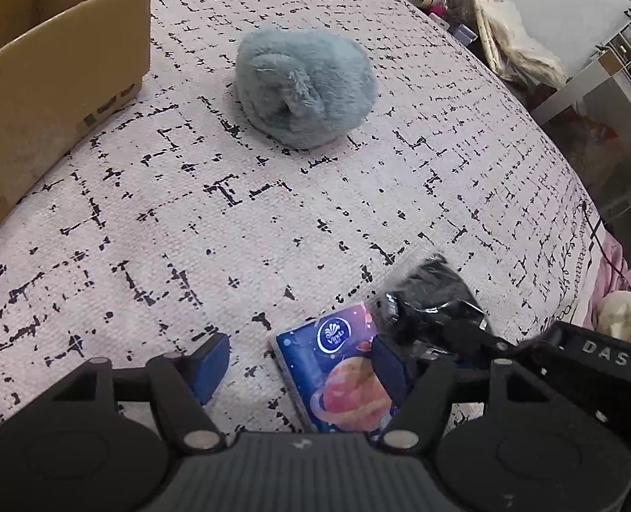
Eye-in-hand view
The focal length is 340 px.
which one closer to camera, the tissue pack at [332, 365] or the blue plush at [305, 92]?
tissue pack

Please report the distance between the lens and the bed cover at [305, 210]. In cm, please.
20.8

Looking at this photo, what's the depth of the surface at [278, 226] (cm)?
19.6

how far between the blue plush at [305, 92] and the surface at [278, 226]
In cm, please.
8.0

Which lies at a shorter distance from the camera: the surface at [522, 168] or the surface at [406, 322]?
surface at [406, 322]

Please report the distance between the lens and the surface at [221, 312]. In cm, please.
16.2

